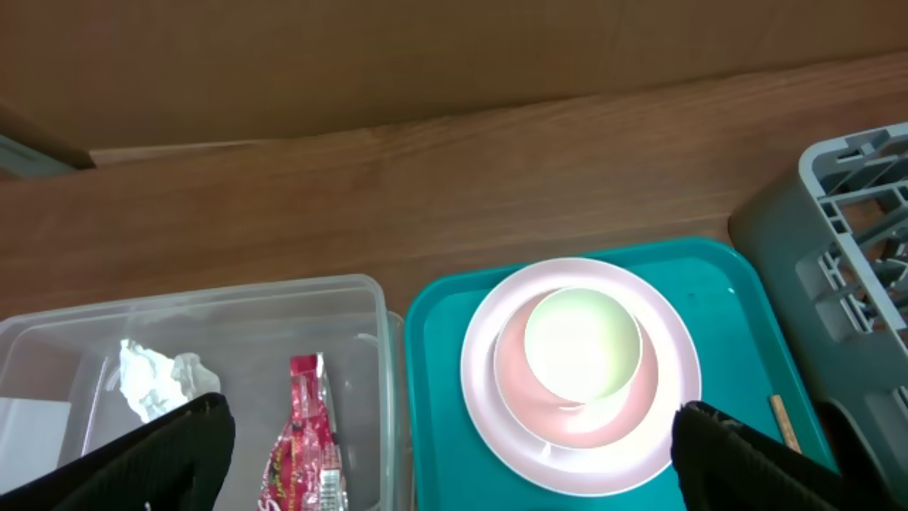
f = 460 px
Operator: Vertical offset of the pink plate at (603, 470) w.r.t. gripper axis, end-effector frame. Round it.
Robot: Around 9 inches down, I think.
